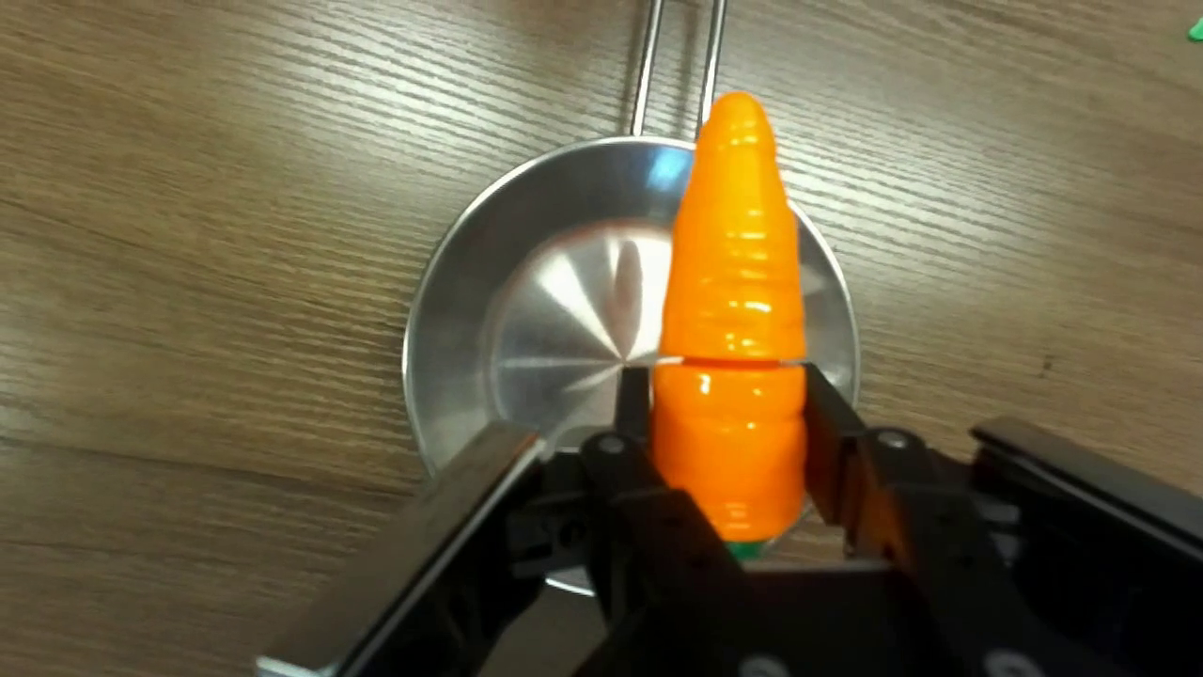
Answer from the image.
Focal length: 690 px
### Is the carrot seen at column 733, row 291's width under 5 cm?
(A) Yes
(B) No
A

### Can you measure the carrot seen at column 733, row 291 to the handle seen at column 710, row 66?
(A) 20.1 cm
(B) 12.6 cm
B

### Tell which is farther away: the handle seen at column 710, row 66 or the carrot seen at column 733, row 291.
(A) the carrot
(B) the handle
B

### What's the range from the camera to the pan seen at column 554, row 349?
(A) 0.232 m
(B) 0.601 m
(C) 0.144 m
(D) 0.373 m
A

